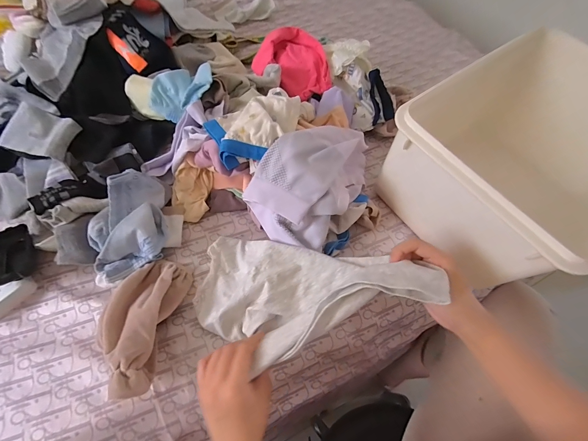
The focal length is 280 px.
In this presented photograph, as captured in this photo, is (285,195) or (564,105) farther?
(564,105)

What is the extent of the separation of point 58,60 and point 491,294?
88.2 centimetres

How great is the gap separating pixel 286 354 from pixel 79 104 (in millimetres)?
535

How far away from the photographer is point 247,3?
78.2 cm

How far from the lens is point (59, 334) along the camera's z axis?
15.47 inches

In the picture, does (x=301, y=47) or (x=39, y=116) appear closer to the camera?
(x=39, y=116)

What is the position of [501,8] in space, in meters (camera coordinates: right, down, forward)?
(0.742, -0.758, 0.999)

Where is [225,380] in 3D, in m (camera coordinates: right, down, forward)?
(-0.075, 0.175, 0.305)

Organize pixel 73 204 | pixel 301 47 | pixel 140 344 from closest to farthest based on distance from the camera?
1. pixel 140 344
2. pixel 73 204
3. pixel 301 47

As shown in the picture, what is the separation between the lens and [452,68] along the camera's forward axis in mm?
681

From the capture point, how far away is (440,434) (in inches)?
18.21

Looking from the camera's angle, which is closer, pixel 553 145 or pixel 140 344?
pixel 140 344

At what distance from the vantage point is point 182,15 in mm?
597

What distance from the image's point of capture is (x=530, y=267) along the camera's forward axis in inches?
12.49

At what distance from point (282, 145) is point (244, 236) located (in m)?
0.164

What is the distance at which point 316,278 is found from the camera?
1.254ft

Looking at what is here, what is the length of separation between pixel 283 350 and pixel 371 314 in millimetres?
169

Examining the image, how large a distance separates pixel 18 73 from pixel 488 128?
97.2 centimetres

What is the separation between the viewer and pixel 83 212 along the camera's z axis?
15.75 inches

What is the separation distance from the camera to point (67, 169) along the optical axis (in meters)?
0.477

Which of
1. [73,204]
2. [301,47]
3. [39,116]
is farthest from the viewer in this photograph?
[301,47]

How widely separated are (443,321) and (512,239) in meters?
0.124

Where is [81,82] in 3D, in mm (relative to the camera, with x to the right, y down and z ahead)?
(-369, -239, 485)
